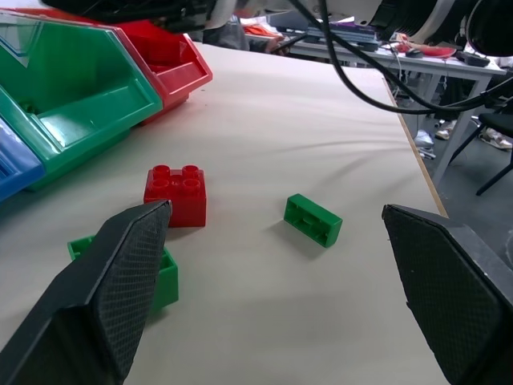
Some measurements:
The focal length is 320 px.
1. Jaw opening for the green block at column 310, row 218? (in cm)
Maybe 1.9 cm.
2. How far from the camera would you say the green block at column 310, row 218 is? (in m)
Close to 0.186 m.
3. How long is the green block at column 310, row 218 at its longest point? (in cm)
3.5 cm.
